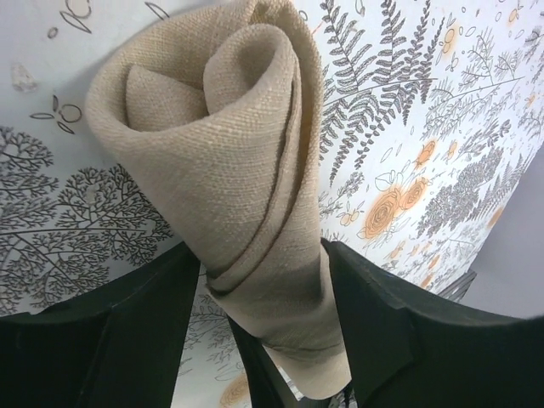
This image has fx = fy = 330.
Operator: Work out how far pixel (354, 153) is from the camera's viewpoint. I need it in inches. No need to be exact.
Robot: 8 in.
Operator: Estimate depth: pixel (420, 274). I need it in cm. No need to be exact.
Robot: 41 cm.
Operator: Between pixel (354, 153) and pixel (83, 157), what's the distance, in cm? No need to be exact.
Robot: 14 cm.
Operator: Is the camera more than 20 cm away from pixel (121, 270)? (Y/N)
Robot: N.
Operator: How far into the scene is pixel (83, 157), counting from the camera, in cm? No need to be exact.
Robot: 10 cm.
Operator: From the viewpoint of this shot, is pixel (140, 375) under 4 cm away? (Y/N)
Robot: N.
